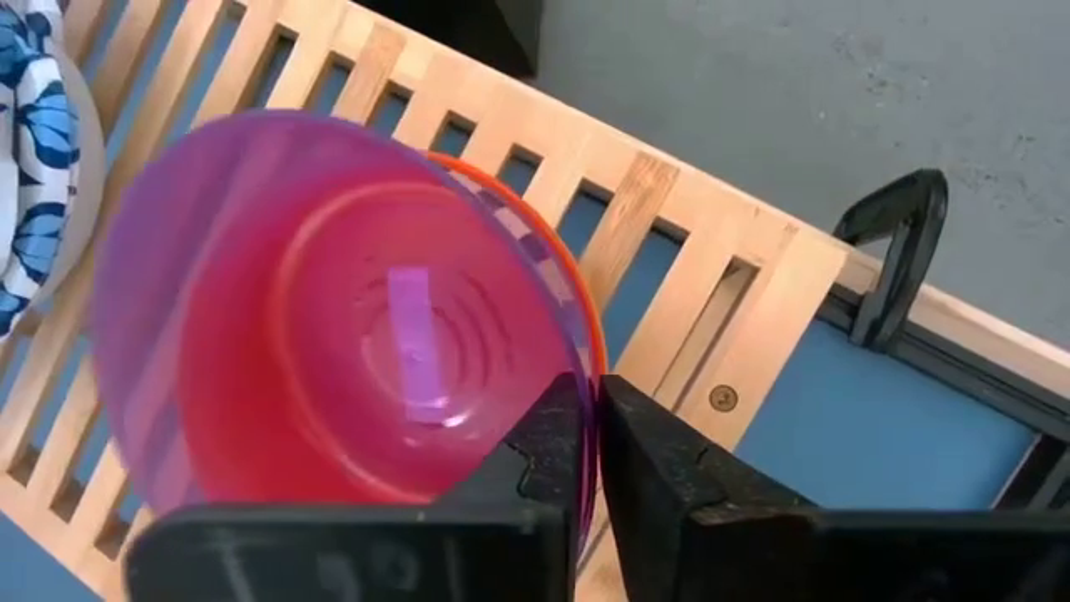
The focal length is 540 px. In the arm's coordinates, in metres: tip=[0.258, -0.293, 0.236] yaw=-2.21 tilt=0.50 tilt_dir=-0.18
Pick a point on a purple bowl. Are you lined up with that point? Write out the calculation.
Purple bowl: pixel (336, 318)
Going straight down, the gripper lands at: (618, 381)
Gap right in the picture ≈ -0.068 m
Gap up in the picture ≈ 0.017 m
Picture right, in the arm's axes = (cos(yaw), sin(yaw)) = (cos(-2.21), sin(-2.21)) = (-0.597, -0.803)
Picture up, in the arm's axes = (-sin(yaw), cos(yaw)) = (0.803, -0.597)
Move = gap right × picture right + gap up × picture up = -0.068 × (-0.597, -0.803) + 0.017 × (0.803, -0.597) = (0.054, 0.044) m
Goal = tip + move = (0.258, -0.293) + (0.054, 0.044) = (0.312, -0.249) m
Length of the move = √(0.054² + 0.044²) = 0.070 m
Lined up (within 0.02 m)? 0.070 ≥ 0.02, so no
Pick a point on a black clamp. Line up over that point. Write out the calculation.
Black clamp: pixel (895, 251)
Going straight down, the gripper lands at: (618, 381)
Gap right in the picture ≈ 0.134 m
Gap up in the picture ≈ 0.064 m
Picture right, in the arm's axes = (cos(yaw), sin(yaw)) = (cos(-2.21), sin(-2.21)) = (-0.597, -0.803)
Picture up, in the arm's axes = (-sin(yaw), cos(yaw)) = (0.803, -0.597)
Move = gap right × picture right + gap up × picture up = 0.134 × (-0.597, -0.803) + 0.064 × (0.803, -0.597) = (-0.029, -0.146) m
Goal = tip + move = (0.258, -0.293) + (-0.029, -0.146) = (0.229, -0.439) m
Length of the move = √((-0.029)² + (-0.146)²) = 0.149 m
Lined up before moving (within 0.02 m)? 0.149 ≥ 0.02, so no
